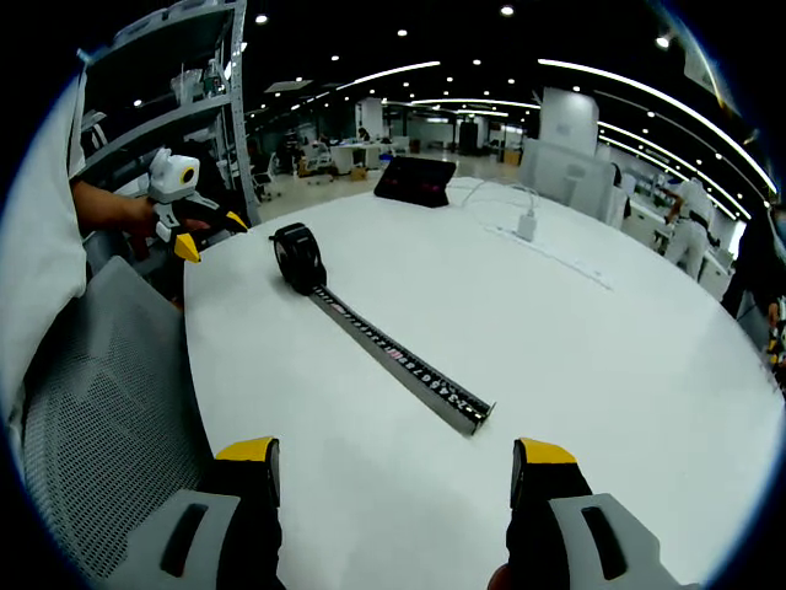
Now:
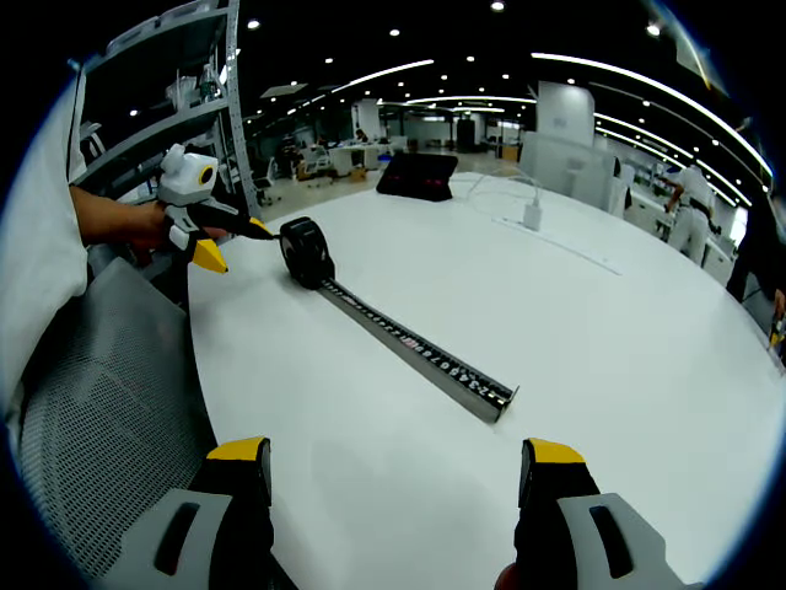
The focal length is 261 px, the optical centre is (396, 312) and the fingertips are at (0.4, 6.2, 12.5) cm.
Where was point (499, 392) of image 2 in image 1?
[476, 407]
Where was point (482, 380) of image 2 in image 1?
[461, 394]
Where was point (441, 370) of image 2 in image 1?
[422, 383]
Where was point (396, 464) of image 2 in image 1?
[378, 469]
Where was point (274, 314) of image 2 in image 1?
[266, 316]
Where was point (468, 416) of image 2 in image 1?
[447, 428]
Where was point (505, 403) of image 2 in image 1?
[482, 418]
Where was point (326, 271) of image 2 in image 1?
[317, 277]
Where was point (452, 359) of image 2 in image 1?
[434, 372]
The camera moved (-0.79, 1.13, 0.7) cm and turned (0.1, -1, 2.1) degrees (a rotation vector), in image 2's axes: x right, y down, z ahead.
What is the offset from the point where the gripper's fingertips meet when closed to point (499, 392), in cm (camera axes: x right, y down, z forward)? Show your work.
In image 1: (476, 407)
Lens distortion: too large to triangulate
Depth by eye ≈ 17.8 cm
Right of the camera ≈ 7.7 cm
Down from the camera ≈ 6.0 cm
From the fingertips = (right, down, depth) - fingertips = (7.7, 6.0, 17.8) - (0.4, 6.2, 12.5) = (7.3, -0.2, 5.3) cm
Is that point where the fingertips would close? no
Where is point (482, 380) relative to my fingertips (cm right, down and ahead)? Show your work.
In image 1: (461, 394)
Lens distortion: small
Without the rotation = (461, 394) rotated by (-0.1, 1, -2.1) degrees = (469, 392)
Parallax in x = 469 - 482 = -13 px
Pixels from centre = 469 - 396 = 73 px
Depth = (focal length · move right - pixels from centre · move ahead) / parallax = (261 · (-0.79) - 73 · 0.7) / (-13) = (-206.19 - 51.1) / (-13) = -257.29 / (-13) = 19.8 cm
Right of the camera ≈ 6.9 cm
Down from the camera ≈ 5.5 cm
From the fingertips = (right, down, depth) - fingertips = (6.9, 5.5, 19.8) - (0.4, 6.2, 12.5) = (6.5, -0.7, 7.3) cm
Is that point where the fingertips would close? no
